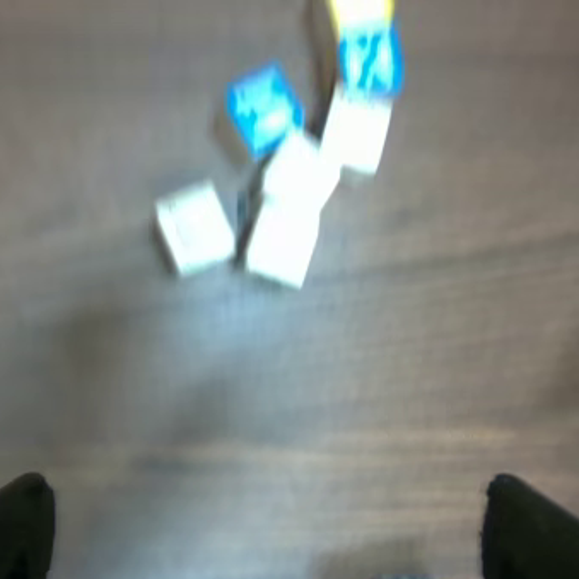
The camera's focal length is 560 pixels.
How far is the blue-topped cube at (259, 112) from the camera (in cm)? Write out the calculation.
Real span ~ 3.2 cm
Endpoints: (234, 127), (292, 94)
Apparent span = sqrt((292 - 234)**2 + (127 - 94)**2) = 67 px
Distance from the camera = focal length * real span / apparent span = 560 * 3.2 / 67 = 26.7 cm
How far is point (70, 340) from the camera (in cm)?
27.3
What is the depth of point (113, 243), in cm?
27.7
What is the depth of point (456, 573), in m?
0.31
